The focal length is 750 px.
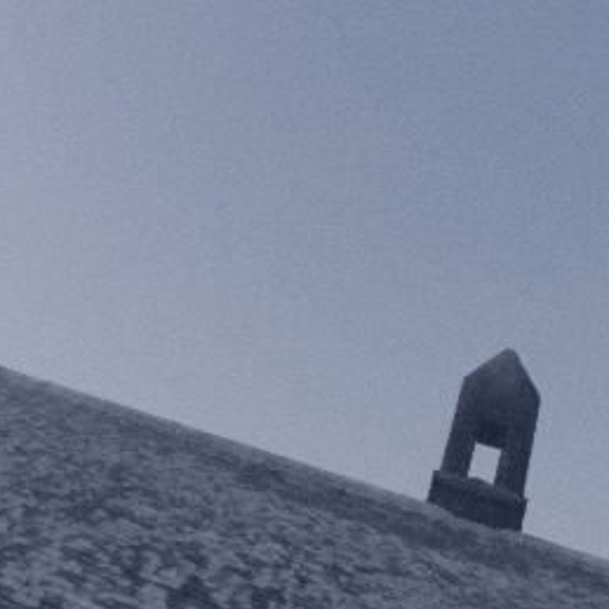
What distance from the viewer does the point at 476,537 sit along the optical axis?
14.6 meters

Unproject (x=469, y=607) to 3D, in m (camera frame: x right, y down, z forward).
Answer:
(2.64, 4.84, 12.43)

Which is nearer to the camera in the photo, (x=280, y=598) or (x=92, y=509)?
(x=280, y=598)

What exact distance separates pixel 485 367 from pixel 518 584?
487 cm

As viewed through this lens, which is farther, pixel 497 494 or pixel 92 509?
pixel 497 494

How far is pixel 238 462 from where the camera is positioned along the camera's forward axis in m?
15.8

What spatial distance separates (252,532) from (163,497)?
1775 millimetres

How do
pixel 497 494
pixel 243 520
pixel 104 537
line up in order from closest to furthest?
1. pixel 104 537
2. pixel 243 520
3. pixel 497 494

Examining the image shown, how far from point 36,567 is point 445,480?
26.3ft

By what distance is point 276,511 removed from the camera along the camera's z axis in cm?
1418

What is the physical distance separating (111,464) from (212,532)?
9.14ft

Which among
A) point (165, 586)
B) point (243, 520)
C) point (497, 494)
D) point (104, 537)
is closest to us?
point (165, 586)

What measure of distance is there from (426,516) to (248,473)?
361cm

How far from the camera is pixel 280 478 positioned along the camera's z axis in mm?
15491

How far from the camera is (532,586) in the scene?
44.5ft

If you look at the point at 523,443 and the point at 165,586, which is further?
the point at 523,443

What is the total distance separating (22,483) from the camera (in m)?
13.2

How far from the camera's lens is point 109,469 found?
566 inches

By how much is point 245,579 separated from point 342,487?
400 centimetres

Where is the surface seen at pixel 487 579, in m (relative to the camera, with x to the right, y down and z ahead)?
(3.19, 4.77, 13.45)

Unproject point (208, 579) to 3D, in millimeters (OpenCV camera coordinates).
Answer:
(-1433, 4103, 11601)

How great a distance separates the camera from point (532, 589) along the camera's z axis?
13464 mm

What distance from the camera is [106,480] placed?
13898 millimetres
